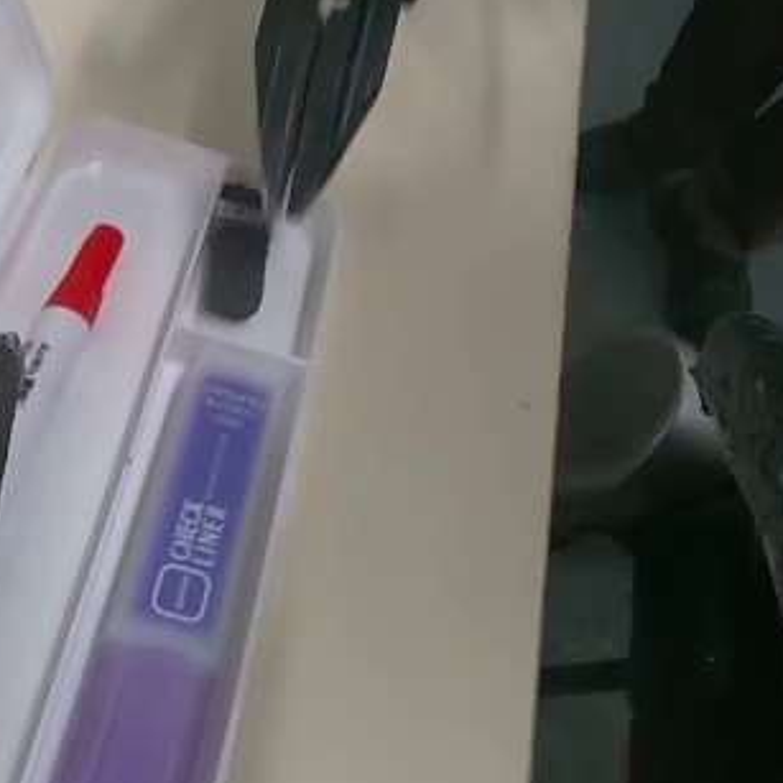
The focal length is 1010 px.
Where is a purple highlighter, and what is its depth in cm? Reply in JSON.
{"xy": [123, 779], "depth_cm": 20.0}
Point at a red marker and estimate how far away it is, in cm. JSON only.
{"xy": [62, 327], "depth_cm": 25.5}
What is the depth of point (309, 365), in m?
0.264
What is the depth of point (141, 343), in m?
0.265
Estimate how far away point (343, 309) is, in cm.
29.1
